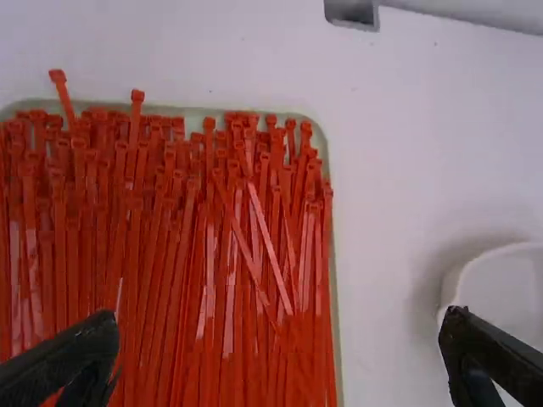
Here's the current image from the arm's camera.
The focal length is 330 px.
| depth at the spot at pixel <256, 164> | 0.28 m |
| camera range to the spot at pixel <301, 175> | 0.30 m |
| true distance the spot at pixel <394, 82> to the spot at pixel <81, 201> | 0.32 m |
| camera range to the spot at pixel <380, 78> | 0.36 m |
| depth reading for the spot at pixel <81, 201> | 0.24 m |
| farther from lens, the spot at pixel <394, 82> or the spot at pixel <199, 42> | the spot at pixel <394, 82> |
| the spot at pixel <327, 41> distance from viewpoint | 0.34 m |
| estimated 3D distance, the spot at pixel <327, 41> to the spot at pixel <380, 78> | 0.07 m |
